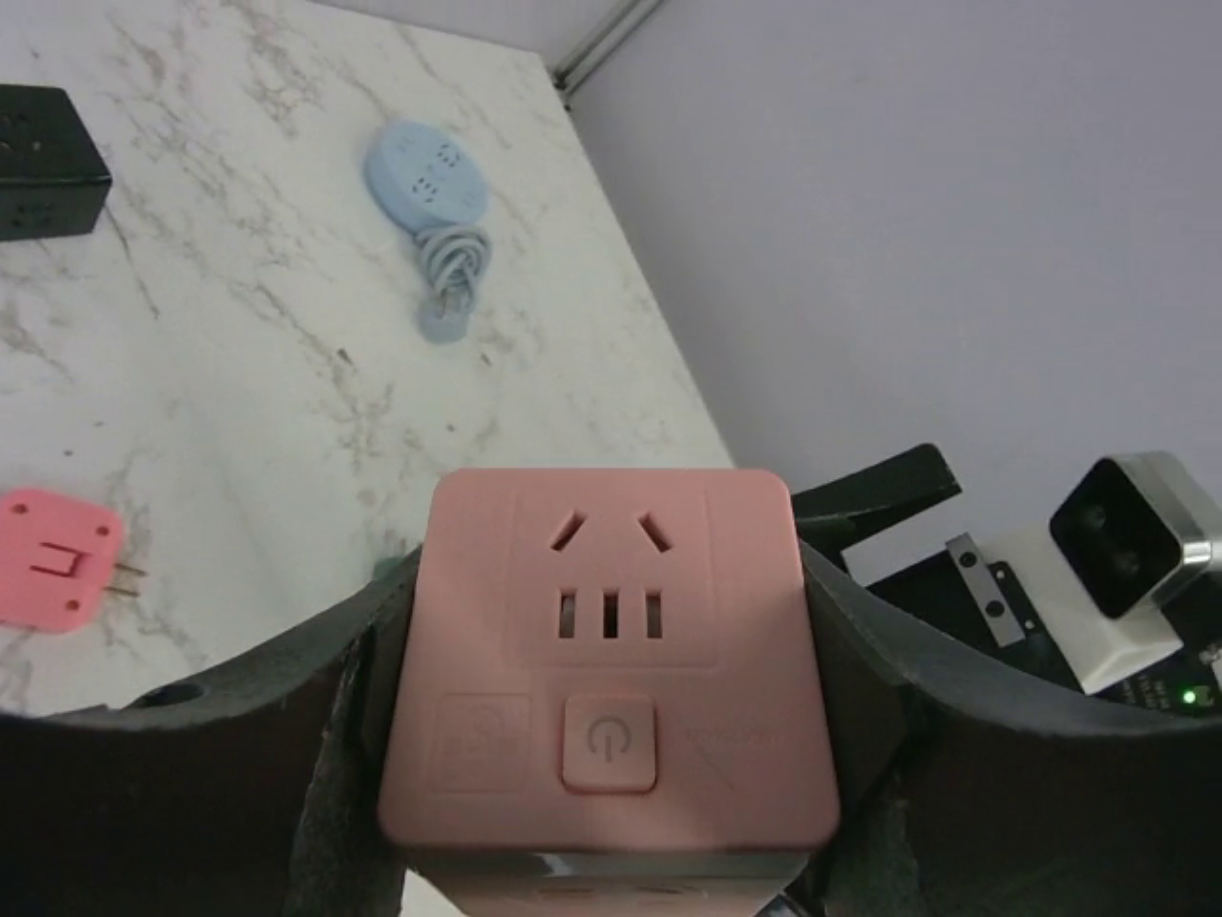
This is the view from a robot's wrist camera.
Estimate the power button located at (608, 755)'s real width, not how big it looks in the image. In cm, please. Number only.
=> 1.2
